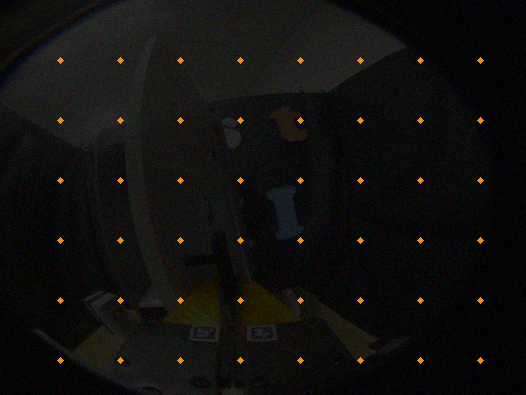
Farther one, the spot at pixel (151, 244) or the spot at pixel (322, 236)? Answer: The spot at pixel (322, 236).
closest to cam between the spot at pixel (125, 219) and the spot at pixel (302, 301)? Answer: The spot at pixel (125, 219).
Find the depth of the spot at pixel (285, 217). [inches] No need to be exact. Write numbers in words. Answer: Thirty-nine inches.
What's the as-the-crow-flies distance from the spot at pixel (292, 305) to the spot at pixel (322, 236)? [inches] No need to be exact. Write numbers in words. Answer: Twenty inches.
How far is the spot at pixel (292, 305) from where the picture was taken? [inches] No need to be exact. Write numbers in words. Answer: Twenty-four inches.
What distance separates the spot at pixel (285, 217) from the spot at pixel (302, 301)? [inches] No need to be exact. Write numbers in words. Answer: Twenty inches.
